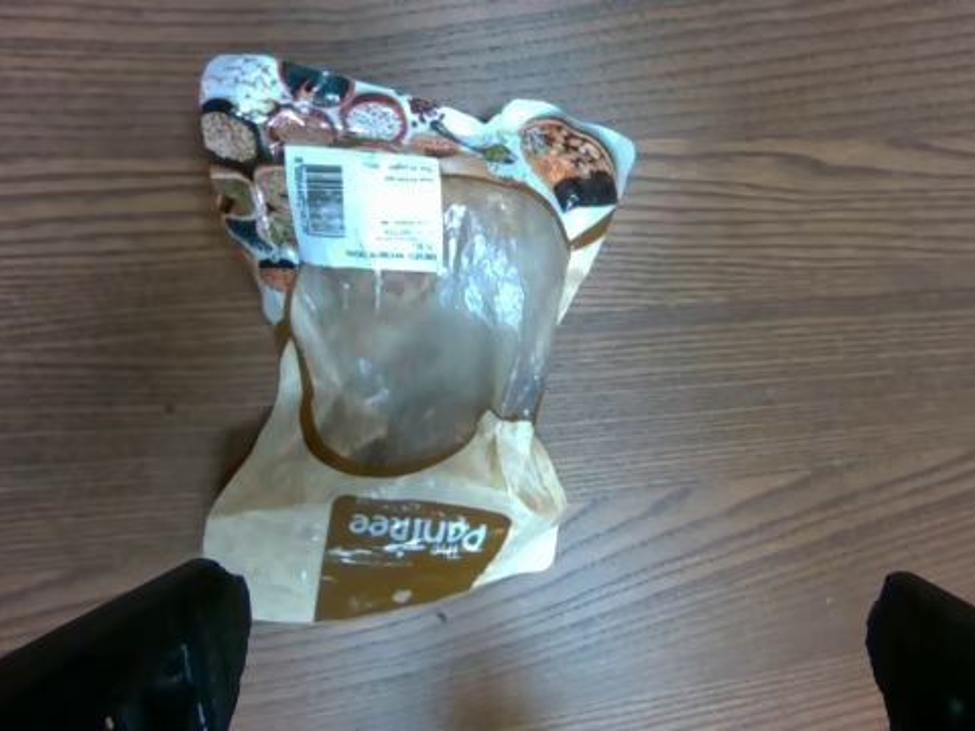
- Say how far the tool tip is from the snack bag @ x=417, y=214. [inches] A rough figure will do. Tell me briefly.
- roughly 6 inches
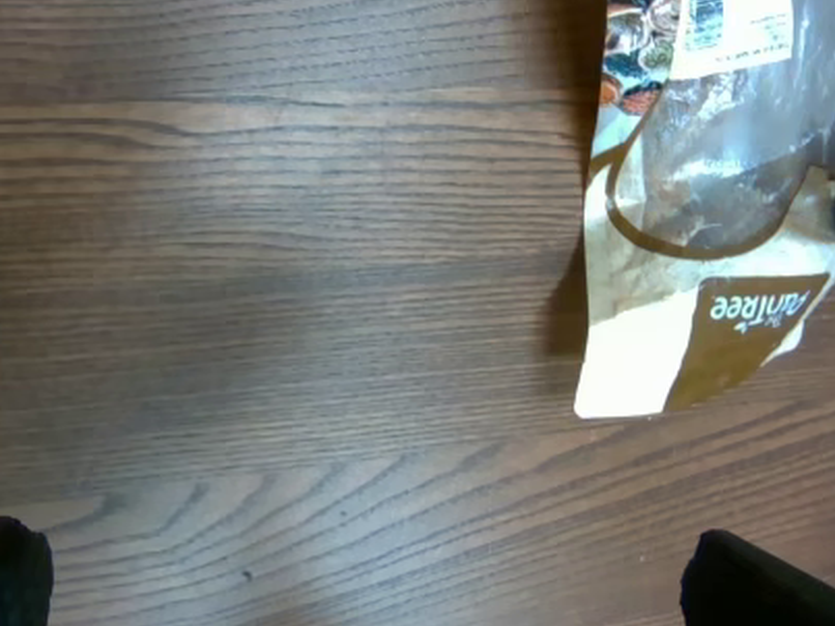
- Say how far the tool tip is from the snack bag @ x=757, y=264. [inches] A rough figure will do. Tell me briefly.
- roughly 11 inches
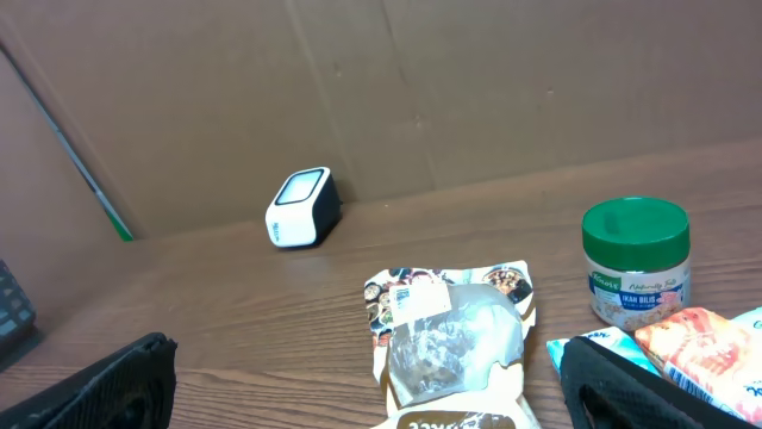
- Say how far the tool tip is from the snack bag @ x=450, y=316. [inches] A rough figure will do. Tell me briefly.
- roughly 8 inches
